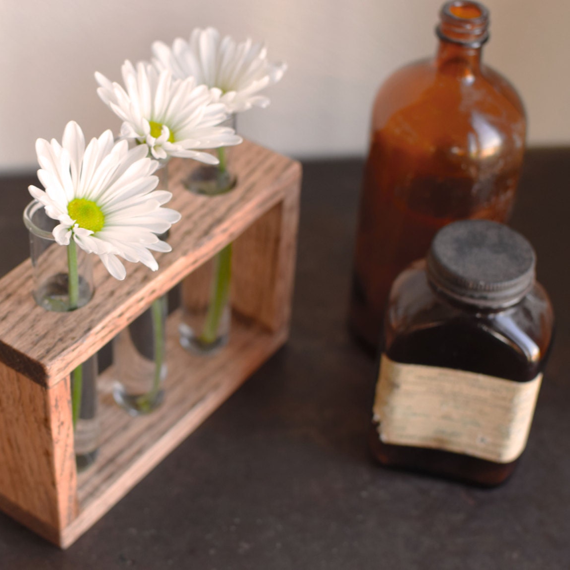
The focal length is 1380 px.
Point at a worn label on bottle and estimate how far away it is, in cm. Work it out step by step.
Location: (453, 410)
Endpoints: (376, 398), (529, 422)
Size in pixels = sqrt((529 - 376)^2 + (422 - 398)^2) = 155 px
Actual size: about 6.6 cm
Depth = focal length * actual size / size in pixels = 1380 * 6.6 / 155 = 58.8 cm
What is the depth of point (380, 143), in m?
0.633
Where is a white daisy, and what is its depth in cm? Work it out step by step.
Location: (103, 198)
Endpoints: (40, 138), (157, 268)
Size in pixels = sqrt((157 - 40)^2 + (268 - 138)^2) = 175 px
Actual size: about 6.4 cm
Depth = focal length * actual size / size in pixels = 1380 * 6.4 / 175 = 50.5 cm
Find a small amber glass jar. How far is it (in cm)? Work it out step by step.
Location: (462, 357)
Endpoints: (438, 473), (489, 223)
Size in pixels = sqrt((489 - 438)^2 + (473 - 223)^2) = 255 px
Actual size: about 10.6 cm
Depth = focal length * actual size / size in pixels = 1380 * 10.6 / 255 = 57.4 cm
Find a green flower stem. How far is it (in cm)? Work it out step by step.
Location: (72, 305)
Endpoints: (70, 237), (75, 428)
Size in pixels = sqrt((75 - 70)^2 + (428 - 237)^2) = 191 px
Actual size: about 7.5 cm
Depth = focal length * actual size / size in pixels = 1380 * 7.5 / 191 = 54.2 cm
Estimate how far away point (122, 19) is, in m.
0.707
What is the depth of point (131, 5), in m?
0.703
